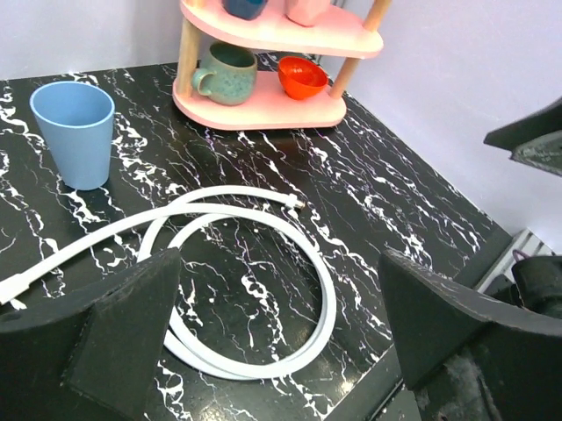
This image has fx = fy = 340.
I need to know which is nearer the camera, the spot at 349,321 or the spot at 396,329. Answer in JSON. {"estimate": "spot at 396,329"}
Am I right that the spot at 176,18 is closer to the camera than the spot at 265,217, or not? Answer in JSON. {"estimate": false}
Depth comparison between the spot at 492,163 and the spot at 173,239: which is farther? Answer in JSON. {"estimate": "spot at 492,163"}
